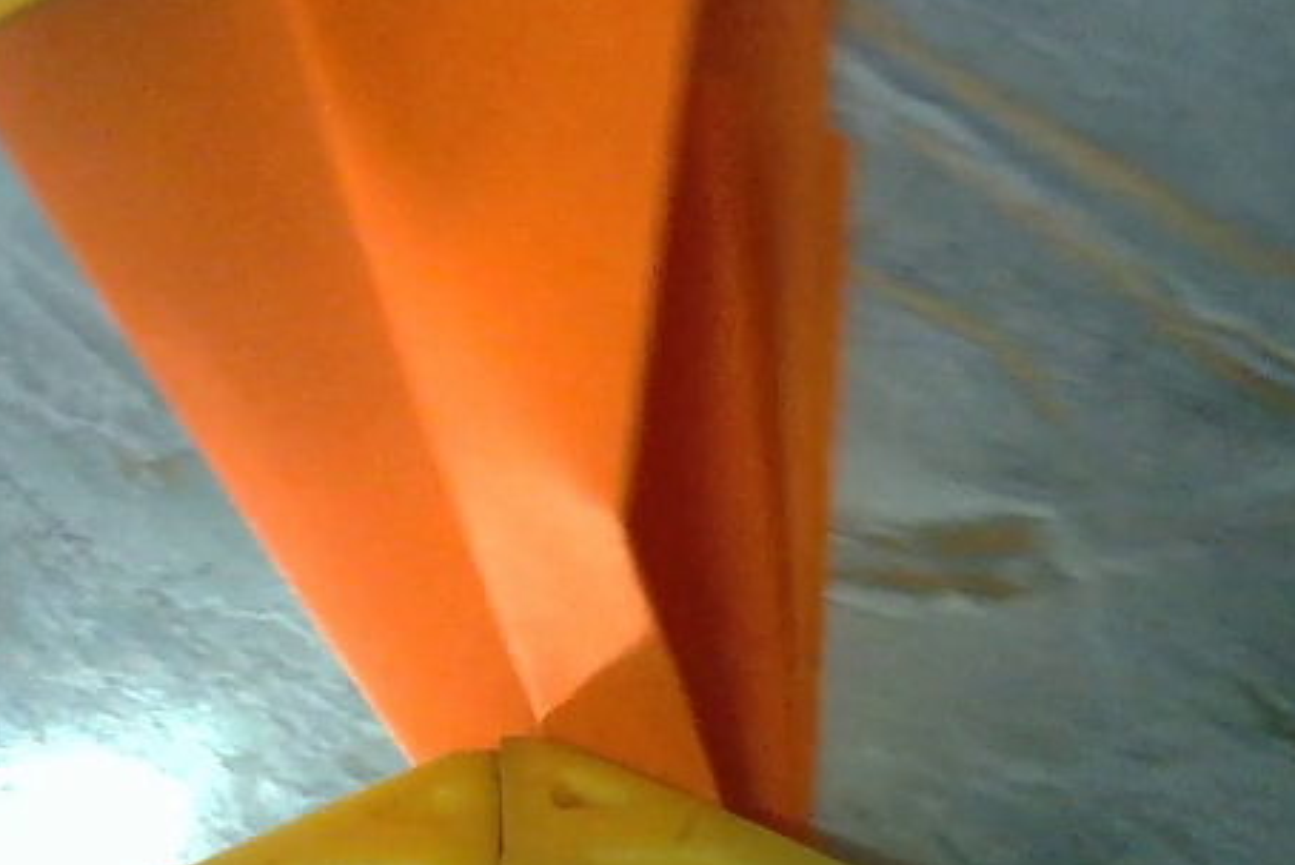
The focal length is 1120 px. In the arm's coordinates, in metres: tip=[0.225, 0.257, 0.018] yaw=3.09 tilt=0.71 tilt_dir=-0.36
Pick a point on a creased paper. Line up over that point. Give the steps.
Creased paper: pixel (460, 238)
Where the gripper would land: (539, 773)
Error right in the picture ≈ -0.003 m
Error up in the picture ≈ 0.047 m
Picture right, in the arm's axes = (cos(yaw), sin(yaw)) = (cos(3.09), sin(3.09)) = (-0.999, 0.052)
Picture up, in the arm's axes = (-sin(yaw), cos(yaw)) = (-0.052, -0.999)
Move = error right × picture right + error up × picture up = -0.003 × (-0.999, 0.052) + 0.047 × (-0.052, -0.999) = (0.001, -0.047) m
Goal = tip + move = (0.225, 0.257) + (0.001, -0.047) = (0.226, 0.210) m
Length of the move = √(0.001² + (-0.047)²) = 0.047 m
Already lined up (within 0.02 m)? 0.047 ≥ 0.02, so no
